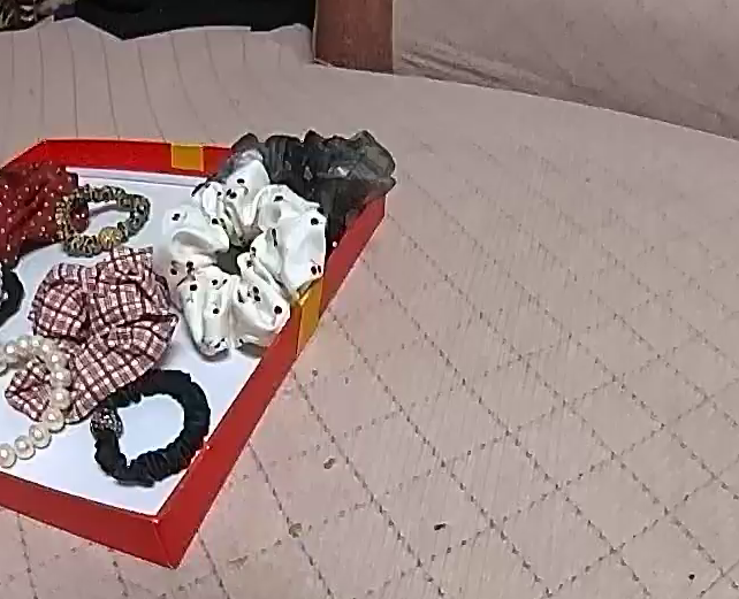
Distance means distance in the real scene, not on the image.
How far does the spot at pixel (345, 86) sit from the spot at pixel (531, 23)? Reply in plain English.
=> The spot at pixel (531, 23) and the spot at pixel (345, 86) sit about 188 millimeters from each other.
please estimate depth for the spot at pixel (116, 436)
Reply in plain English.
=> Seen from the camera, the spot at pixel (116, 436) lies at a depth of 276 millimeters.
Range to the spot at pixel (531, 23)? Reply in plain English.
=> The photo places the spot at pixel (531, 23) at a depth of 639 millimeters.
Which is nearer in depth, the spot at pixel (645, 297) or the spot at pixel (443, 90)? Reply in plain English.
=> Of the spot at pixel (443, 90) and the spot at pixel (645, 297), the one nearer the lens is the spot at pixel (645, 297).
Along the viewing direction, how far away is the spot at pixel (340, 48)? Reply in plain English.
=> The distance between the lens and the spot at pixel (340, 48) is 719 millimeters.
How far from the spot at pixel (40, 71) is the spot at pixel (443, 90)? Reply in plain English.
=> Taking depth into account, the spot at pixel (443, 90) and the spot at pixel (40, 71) are 435 millimeters apart.
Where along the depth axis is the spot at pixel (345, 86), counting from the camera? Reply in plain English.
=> The spot at pixel (345, 86) is at a depth of 639 millimeters.
